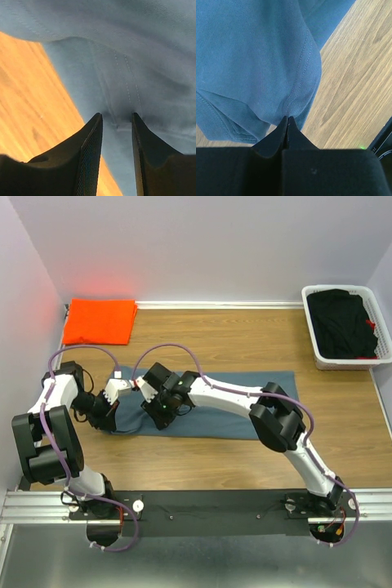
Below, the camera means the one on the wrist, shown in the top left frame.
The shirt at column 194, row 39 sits 11 cm from the camera.
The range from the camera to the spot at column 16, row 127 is 21 cm.
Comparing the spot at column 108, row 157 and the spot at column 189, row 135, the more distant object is the spot at column 108, row 157.
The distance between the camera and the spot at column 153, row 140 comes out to 9 cm.
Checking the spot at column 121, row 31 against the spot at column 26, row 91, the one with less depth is the spot at column 121, row 31.
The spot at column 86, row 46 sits 14 cm from the camera.
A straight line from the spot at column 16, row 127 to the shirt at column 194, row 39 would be 17 cm long.
